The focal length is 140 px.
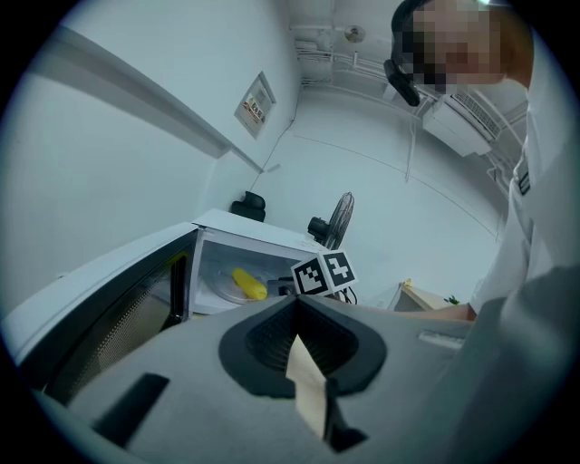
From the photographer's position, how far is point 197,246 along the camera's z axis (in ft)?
0.798

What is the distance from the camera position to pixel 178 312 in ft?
0.692

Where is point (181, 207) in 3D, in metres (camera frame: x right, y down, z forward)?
(-0.897, -0.180, 0.922)

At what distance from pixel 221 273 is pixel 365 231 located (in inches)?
62.64

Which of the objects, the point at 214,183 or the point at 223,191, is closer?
the point at 214,183

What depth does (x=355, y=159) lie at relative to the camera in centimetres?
152.4

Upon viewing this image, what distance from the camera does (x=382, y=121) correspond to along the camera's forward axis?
4.599 ft

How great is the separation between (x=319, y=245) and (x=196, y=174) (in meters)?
1.106

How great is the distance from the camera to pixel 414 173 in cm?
138.4

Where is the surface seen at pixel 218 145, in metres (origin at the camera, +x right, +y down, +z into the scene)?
(-0.651, -0.742, 1.011)

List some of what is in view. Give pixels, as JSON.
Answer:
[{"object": "round glass plate", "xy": [218, 289]}]

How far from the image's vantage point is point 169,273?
18.1 centimetres

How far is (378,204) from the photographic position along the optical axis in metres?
1.503

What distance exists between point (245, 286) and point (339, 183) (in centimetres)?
157.3

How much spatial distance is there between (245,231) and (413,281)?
222.7cm

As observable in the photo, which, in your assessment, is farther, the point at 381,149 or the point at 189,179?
the point at 381,149

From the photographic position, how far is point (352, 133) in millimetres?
1506

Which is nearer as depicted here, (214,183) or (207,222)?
(207,222)
